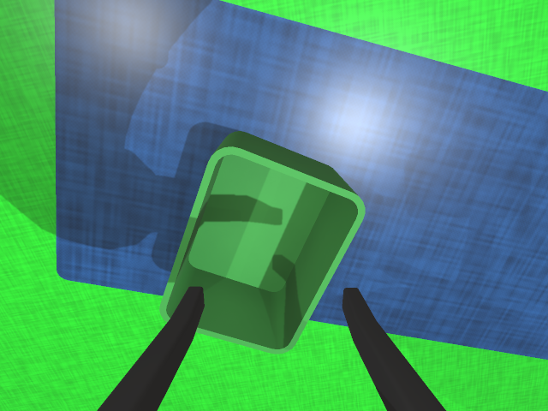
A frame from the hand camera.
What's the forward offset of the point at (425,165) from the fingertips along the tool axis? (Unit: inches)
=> 4.2 inches
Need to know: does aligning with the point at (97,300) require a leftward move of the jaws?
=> Yes
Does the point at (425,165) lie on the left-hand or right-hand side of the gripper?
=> Right
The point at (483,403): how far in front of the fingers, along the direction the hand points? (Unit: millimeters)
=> 117 millimeters
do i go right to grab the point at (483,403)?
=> Yes
